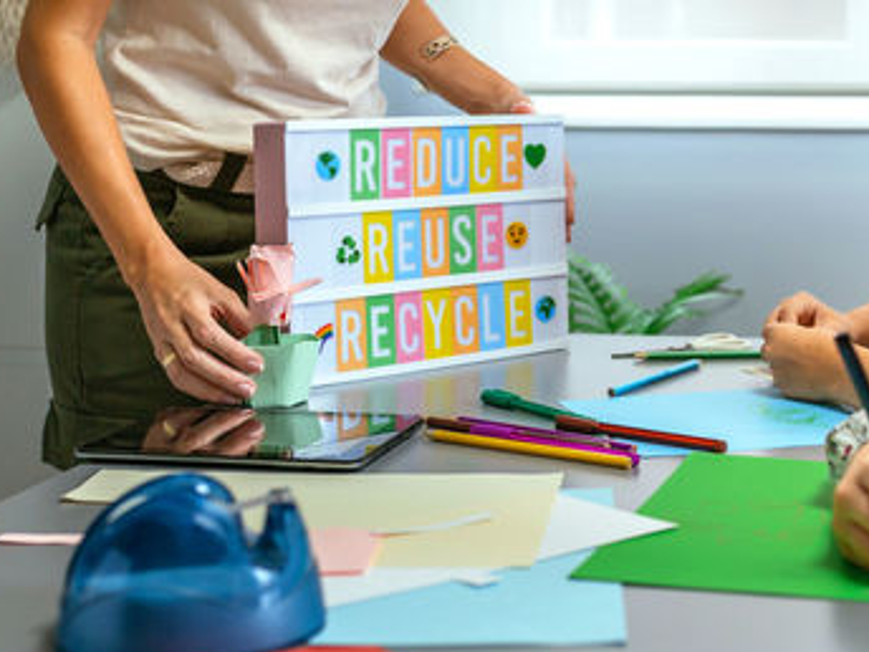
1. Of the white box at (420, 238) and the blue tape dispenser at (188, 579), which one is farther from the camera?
the white box
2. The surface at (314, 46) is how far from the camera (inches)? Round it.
81 in
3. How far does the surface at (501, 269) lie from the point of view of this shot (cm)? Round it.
204 cm
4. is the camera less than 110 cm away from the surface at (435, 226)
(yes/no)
no
